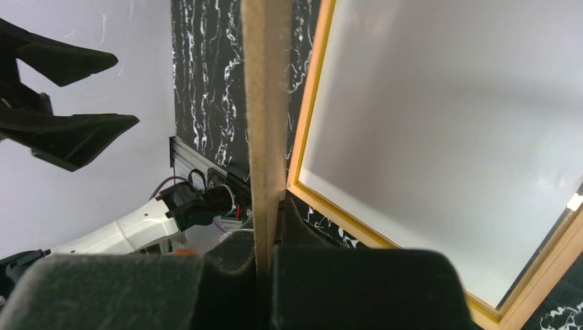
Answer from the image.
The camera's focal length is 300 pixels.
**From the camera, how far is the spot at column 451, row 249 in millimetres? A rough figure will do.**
328 mm.

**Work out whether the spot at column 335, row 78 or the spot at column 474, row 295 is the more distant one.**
The spot at column 335, row 78.

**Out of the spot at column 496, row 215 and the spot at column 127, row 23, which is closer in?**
The spot at column 496, row 215.

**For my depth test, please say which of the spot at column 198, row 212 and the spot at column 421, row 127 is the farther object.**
The spot at column 198, row 212.

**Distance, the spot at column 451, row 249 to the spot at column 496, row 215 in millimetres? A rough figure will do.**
63 mm.

